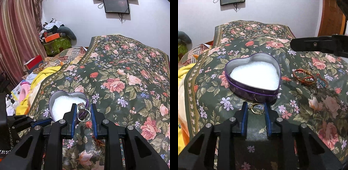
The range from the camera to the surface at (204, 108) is 0.111m.
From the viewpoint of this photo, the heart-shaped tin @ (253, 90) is 0.109m away.
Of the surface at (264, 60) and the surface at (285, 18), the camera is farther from the surface at (285, 18).
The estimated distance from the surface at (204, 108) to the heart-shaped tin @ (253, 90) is 0.098m.
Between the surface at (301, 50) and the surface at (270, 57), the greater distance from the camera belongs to the surface at (270, 57).
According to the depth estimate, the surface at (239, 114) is 0.089m from the camera.
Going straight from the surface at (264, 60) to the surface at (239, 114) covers 0.116m.
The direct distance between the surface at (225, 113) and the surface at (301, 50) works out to 0.139m.
